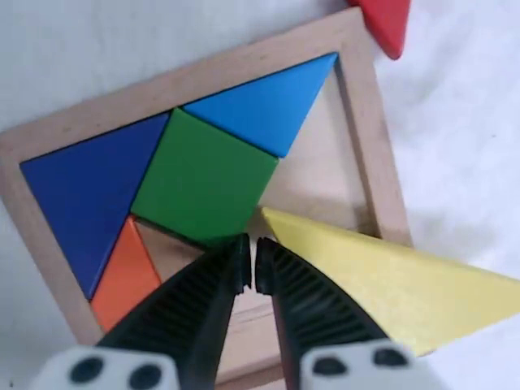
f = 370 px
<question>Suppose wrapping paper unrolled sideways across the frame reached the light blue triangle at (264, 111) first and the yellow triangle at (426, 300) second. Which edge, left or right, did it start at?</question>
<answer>Left.</answer>
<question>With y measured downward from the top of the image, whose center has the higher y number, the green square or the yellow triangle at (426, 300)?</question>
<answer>The yellow triangle.</answer>
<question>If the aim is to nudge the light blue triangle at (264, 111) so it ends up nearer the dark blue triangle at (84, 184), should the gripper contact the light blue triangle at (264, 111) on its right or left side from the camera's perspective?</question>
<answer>Right.</answer>
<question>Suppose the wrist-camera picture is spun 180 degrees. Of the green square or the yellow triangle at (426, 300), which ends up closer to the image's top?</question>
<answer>The yellow triangle.</answer>
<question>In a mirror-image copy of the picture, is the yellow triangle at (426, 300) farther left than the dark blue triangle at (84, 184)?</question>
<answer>Yes.</answer>
